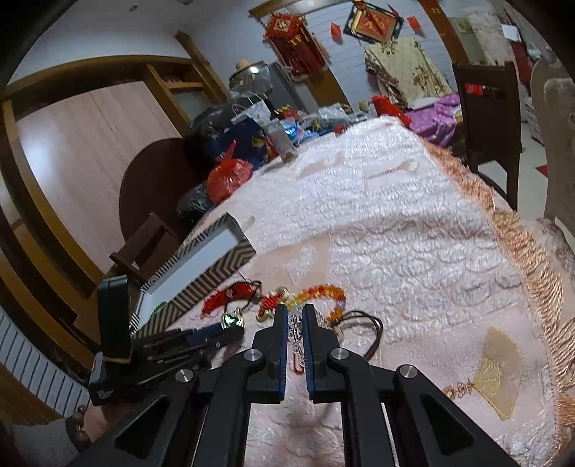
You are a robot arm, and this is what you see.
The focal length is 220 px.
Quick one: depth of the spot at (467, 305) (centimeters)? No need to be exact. Around 14 cm.
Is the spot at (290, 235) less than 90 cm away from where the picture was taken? Yes
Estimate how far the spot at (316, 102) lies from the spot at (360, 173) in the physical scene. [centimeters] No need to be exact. Looks like 257 cm.
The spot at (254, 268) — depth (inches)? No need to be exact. 14 in.
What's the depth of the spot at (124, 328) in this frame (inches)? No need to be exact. Somewhere near 5 in.
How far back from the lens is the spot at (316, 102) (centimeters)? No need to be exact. I'd estimate 229 cm.
